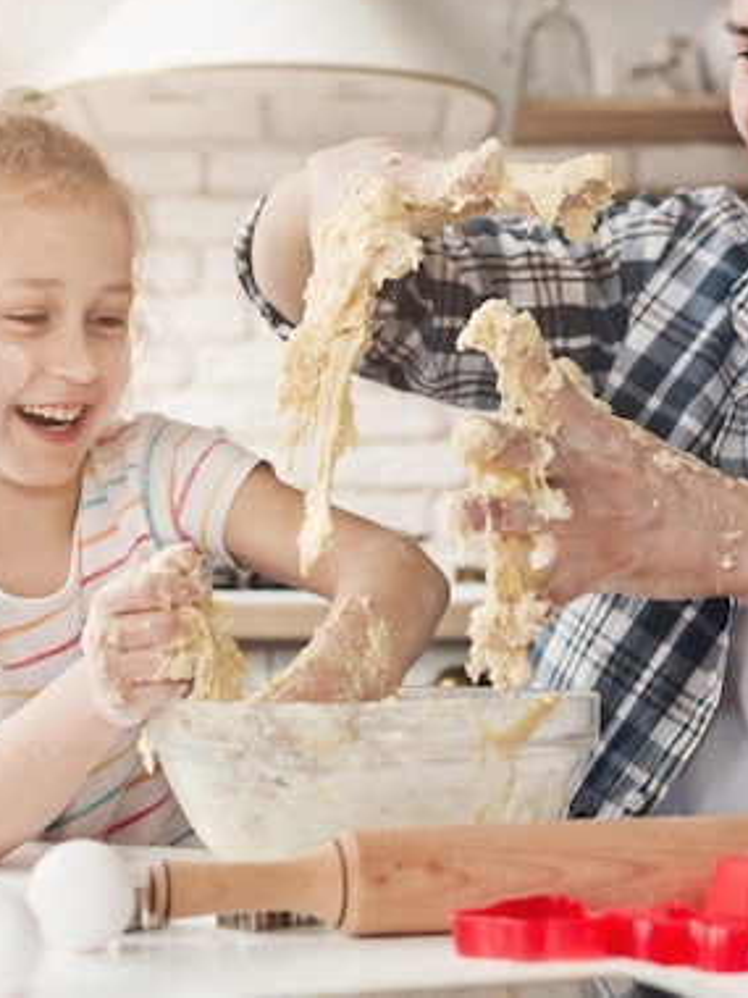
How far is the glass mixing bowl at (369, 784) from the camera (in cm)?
103.5
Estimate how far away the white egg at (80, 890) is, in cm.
88.7
